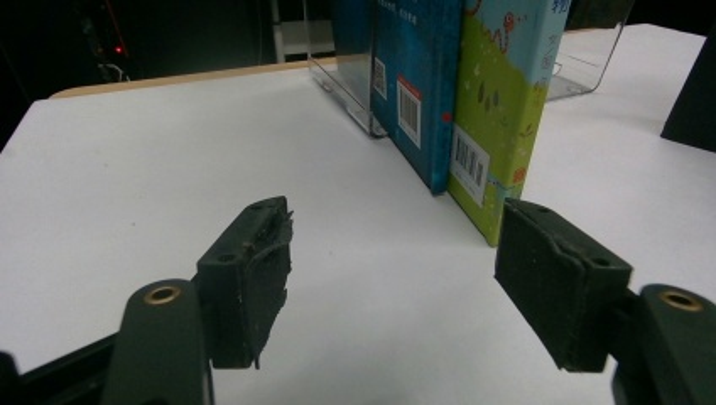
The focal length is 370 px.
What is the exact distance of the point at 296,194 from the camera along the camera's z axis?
25.3cm

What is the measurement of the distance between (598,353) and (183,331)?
8.1 centimetres

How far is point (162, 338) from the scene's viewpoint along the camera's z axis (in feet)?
0.186

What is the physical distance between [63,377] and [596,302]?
3.88 inches

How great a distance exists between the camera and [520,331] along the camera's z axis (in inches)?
6.65

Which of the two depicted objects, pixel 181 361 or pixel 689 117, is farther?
pixel 689 117

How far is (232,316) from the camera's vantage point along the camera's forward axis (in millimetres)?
72

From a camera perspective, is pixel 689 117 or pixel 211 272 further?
pixel 689 117

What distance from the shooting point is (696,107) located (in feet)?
0.926

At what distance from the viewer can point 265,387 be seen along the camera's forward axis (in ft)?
0.478

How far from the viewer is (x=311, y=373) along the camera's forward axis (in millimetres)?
155

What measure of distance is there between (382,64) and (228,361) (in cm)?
23.8

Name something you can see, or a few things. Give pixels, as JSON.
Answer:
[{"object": "blue book", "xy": [414, 83]}, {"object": "green book", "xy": [497, 108]}]

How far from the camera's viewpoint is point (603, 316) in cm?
7.4

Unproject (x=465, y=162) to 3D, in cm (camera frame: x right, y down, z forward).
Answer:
(6.3, -2.4, 21.6)

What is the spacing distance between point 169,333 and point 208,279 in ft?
0.046

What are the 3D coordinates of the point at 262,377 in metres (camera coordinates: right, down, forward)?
(-0.039, 0.071, 0.149)
